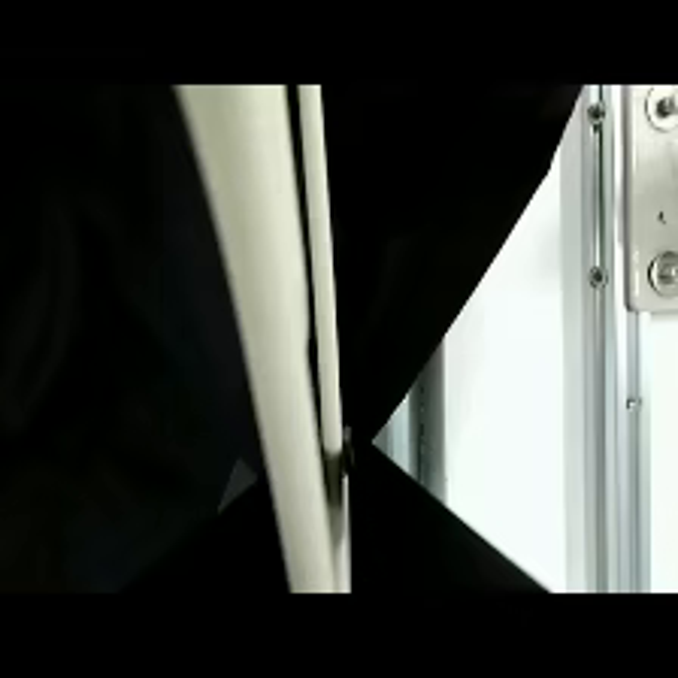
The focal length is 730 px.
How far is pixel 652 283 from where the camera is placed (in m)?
0.30

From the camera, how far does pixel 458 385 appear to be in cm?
29.1

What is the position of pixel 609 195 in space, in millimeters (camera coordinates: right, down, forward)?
(122, -65, 301)

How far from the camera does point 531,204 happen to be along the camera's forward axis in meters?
0.30

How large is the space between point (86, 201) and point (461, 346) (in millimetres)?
151

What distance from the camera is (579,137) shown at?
305 mm

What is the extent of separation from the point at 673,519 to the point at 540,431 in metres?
0.08

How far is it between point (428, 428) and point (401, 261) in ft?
0.23

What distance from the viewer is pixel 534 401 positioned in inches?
11.98

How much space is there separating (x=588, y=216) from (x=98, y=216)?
199 millimetres

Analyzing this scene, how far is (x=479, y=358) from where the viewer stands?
0.29 m

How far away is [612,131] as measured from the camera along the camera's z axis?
29.8 cm

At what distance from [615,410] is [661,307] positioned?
4.7 centimetres

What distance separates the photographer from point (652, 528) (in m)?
0.32

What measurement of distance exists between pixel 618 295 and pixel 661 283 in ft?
0.06

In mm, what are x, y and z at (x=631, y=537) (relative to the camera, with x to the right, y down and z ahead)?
(137, 81, 317)

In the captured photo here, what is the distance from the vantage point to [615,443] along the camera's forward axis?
0.31m

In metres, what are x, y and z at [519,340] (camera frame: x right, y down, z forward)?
(0.084, -0.004, 0.300)
